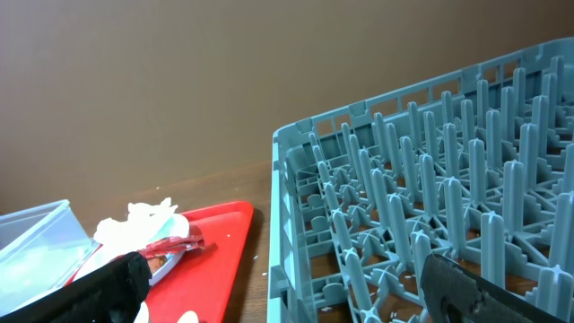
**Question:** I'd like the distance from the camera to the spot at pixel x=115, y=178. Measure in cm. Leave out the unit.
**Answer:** 73.6

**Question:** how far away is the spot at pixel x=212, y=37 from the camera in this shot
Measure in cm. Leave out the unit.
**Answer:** 54.3

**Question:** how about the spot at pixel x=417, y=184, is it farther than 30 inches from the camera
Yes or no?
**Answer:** No.

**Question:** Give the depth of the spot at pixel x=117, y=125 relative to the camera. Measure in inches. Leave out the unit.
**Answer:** 26.0

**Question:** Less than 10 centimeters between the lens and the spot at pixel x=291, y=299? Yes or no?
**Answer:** No.

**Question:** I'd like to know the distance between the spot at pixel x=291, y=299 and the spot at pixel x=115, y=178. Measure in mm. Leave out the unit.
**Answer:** 678

